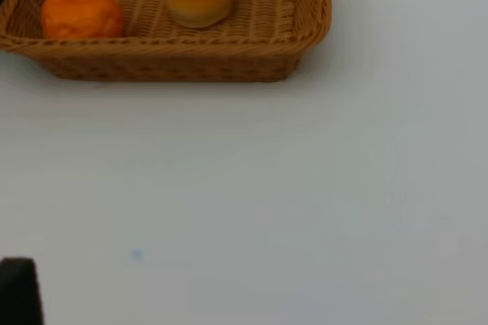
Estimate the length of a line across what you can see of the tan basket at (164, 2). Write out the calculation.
Actual span ≈ 28.8 cm
Endpoints: (4, 2), (330, 2)
Apparent span = 330 − 4 = 326 px
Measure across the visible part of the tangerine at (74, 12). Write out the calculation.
Actual span ≈ 6.8 cm
Endpoints: (40, 14), (120, 11)
Apparent span = √((120 − 40)² + (14 − 11)²) = 80 px
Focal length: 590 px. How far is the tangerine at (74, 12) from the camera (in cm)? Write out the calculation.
Distance from the camera = focal length × actual span ÷ apparent span = 590 × 6.8 ÷ 80 = 50.1 cm
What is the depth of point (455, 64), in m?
0.543
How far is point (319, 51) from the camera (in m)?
0.568
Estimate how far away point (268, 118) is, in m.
0.513
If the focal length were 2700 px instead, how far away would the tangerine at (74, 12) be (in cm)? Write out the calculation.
Distance from the camera = focal length × actual span ÷ apparent span = 2700 × 6.8 ÷ 80 = 229.5 cm
